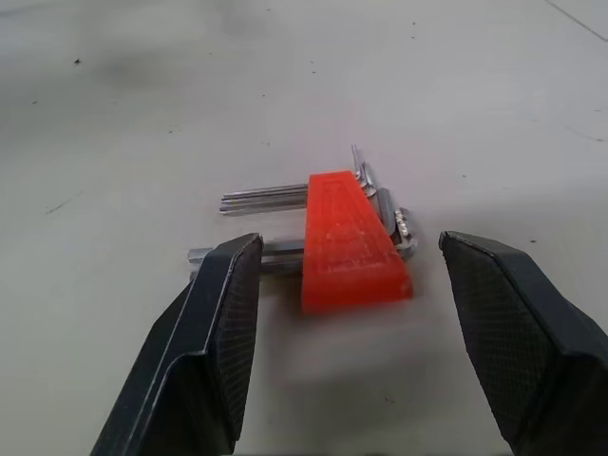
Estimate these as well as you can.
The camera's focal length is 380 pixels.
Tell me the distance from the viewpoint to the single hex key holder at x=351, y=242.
Roughly 103mm from the viewpoint.
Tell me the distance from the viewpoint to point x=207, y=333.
Roughly 61mm from the viewpoint.
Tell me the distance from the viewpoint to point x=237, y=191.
Roughly 129mm from the viewpoint.
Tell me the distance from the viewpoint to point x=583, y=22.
Roughly 182mm from the viewpoint.
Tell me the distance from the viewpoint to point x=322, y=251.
Roughly 102mm from the viewpoint.
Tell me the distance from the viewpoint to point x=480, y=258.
Roughly 80mm from the viewpoint.
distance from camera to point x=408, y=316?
Estimated at 96mm.
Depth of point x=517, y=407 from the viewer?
The camera is 67mm from point x=517, y=407.
